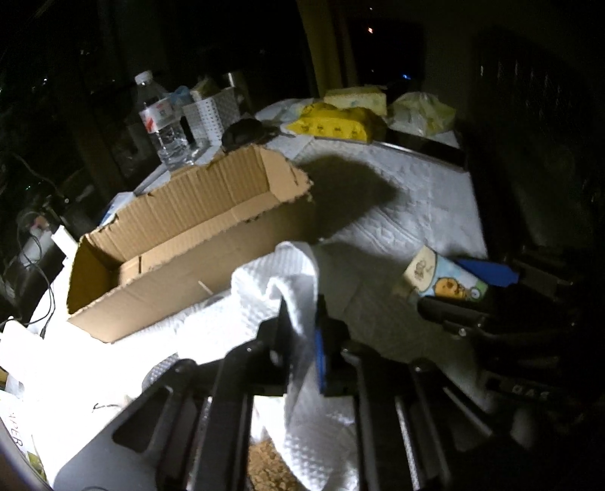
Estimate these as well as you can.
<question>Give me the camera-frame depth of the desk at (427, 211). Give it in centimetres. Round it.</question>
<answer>23 cm.</answer>
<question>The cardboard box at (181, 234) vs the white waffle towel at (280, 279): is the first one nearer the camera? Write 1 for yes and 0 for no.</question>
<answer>0</answer>
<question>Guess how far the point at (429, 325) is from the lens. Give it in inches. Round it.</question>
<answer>Close to 6 in.</answer>
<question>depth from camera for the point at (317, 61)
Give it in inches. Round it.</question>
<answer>Depth: 25 in.</answer>
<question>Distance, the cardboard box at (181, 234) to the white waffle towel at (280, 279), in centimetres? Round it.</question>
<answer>I'd say 20 cm.</answer>
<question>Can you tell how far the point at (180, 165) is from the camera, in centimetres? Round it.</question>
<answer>I'd say 40 cm.</answer>
